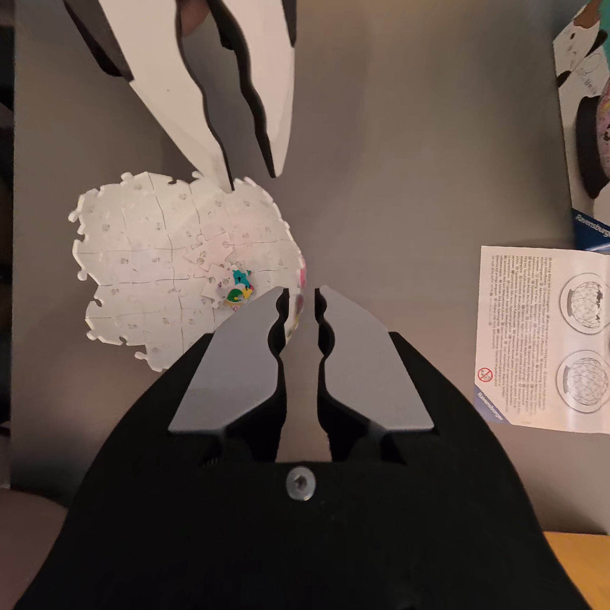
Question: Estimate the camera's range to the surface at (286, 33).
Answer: approximately 11.6 cm

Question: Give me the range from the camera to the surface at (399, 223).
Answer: approximately 22.7 cm

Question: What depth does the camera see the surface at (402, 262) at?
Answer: approximately 22.5 cm

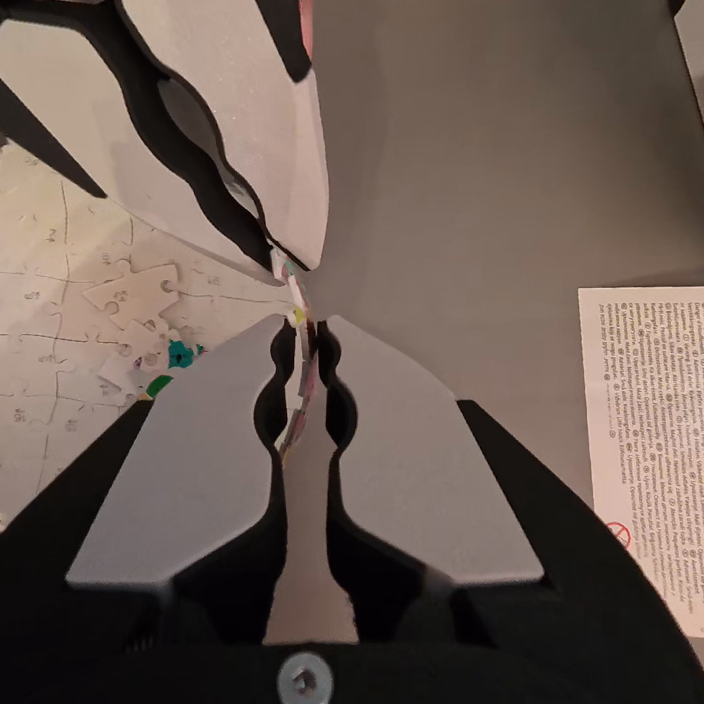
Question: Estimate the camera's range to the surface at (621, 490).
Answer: approximately 22.1 cm

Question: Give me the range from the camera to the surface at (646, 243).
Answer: approximately 24.1 cm

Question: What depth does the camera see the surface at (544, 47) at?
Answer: approximately 25.4 cm

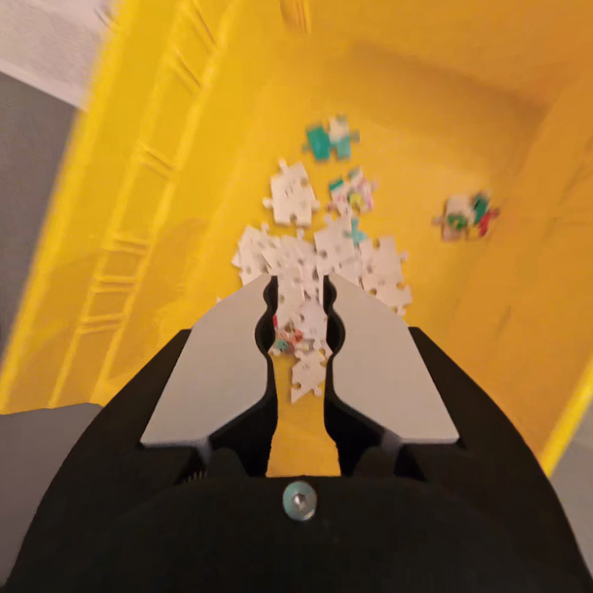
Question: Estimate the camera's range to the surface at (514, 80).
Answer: approximately 17.4 cm

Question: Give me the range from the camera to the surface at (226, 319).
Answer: approximately 10.0 cm

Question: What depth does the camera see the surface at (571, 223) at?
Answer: approximately 12.7 cm

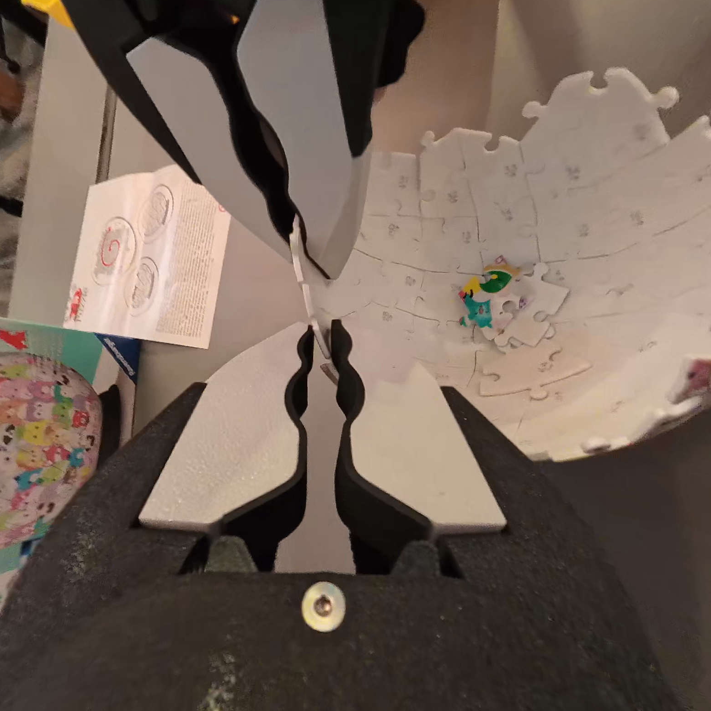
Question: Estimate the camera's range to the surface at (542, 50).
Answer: approximately 19.0 cm

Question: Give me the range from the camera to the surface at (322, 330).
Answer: approximately 12.8 cm

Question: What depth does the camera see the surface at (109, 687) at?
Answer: approximately 4.1 cm

